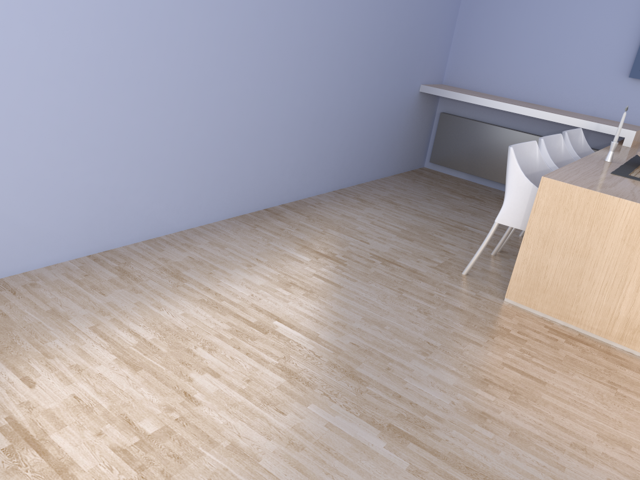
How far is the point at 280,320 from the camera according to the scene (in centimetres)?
253

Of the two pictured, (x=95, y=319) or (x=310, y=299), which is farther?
(x=310, y=299)

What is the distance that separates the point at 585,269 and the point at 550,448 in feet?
3.62

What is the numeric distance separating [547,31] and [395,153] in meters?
1.64

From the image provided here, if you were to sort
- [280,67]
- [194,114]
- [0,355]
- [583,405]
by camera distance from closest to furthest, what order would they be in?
[0,355]
[583,405]
[194,114]
[280,67]

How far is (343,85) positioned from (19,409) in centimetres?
310

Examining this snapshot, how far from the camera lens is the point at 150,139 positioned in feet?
9.53

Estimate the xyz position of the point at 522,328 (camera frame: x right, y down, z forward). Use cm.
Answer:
(102, 45, 280)

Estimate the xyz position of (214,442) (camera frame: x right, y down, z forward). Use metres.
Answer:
(-0.34, 0.65, 1.78)

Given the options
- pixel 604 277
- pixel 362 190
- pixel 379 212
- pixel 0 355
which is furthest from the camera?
pixel 362 190

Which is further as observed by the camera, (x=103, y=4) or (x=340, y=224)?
(x=340, y=224)

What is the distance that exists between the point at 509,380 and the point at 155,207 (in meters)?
2.02

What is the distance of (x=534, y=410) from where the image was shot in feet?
7.16

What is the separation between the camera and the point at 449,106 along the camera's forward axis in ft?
17.8

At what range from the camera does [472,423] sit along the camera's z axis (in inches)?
80.8

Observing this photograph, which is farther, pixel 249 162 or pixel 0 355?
pixel 249 162

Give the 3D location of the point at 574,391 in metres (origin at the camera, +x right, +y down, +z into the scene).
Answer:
(1.07, 0.64, 2.34)

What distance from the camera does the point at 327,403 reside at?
204cm

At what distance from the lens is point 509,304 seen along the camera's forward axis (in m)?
3.04

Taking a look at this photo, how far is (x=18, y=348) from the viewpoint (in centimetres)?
207

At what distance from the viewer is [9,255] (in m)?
2.51

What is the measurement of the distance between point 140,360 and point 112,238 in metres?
1.03

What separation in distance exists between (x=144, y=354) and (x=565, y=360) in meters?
1.87
